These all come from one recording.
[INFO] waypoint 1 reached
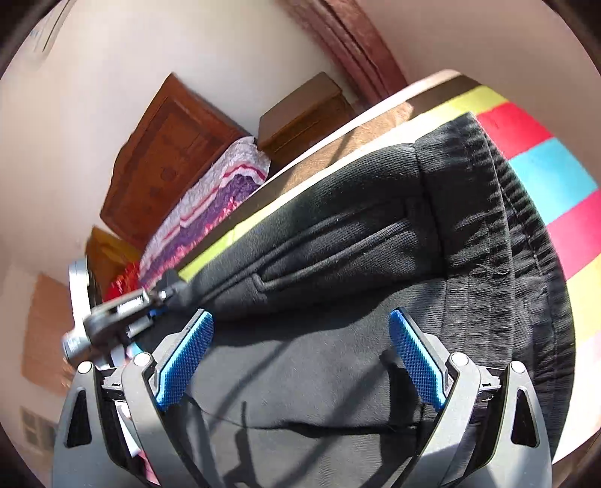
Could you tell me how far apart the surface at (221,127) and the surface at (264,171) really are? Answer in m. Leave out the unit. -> 0.369
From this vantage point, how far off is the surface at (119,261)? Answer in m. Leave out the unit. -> 1.787
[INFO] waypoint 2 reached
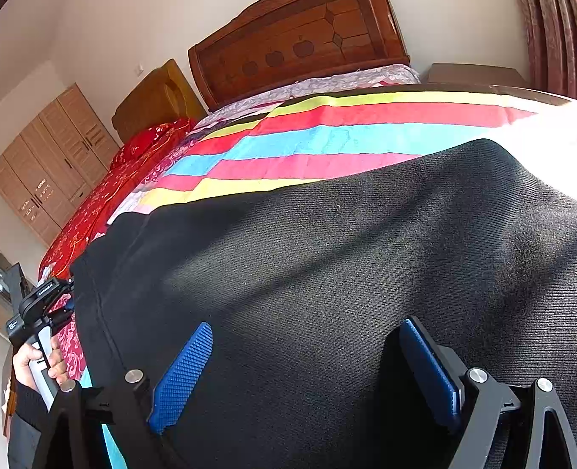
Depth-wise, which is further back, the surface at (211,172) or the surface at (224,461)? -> surface at (211,172)
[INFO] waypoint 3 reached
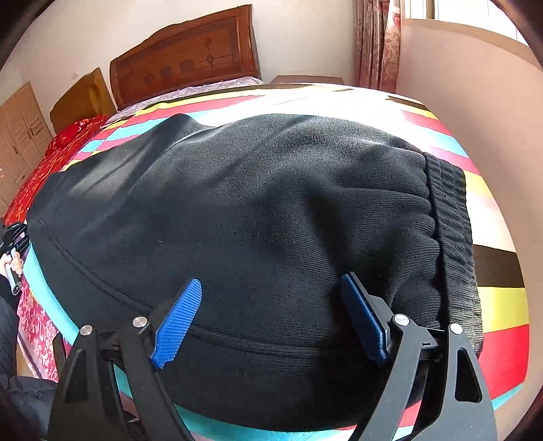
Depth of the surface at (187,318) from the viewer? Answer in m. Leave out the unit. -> 0.090
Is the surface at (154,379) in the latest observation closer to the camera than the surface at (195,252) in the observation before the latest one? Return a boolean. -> true
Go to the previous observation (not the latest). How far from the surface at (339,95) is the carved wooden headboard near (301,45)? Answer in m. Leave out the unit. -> 1.119
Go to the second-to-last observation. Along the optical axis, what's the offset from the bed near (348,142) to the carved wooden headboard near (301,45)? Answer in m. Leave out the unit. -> 0.882
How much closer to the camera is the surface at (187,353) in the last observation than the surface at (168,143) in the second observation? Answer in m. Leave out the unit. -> 1.661
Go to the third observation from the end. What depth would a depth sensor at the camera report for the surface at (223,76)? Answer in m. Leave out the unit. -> 0.907
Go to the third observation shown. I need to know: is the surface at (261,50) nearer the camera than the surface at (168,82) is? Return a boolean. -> true
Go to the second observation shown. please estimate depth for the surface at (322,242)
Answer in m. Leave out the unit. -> 0.164
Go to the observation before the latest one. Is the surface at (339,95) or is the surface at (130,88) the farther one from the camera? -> surface at (130,88)
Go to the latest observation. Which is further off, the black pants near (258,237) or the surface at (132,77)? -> surface at (132,77)
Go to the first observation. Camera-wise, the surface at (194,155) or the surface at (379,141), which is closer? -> surface at (379,141)
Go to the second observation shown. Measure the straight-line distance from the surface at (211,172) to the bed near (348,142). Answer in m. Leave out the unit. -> 0.206
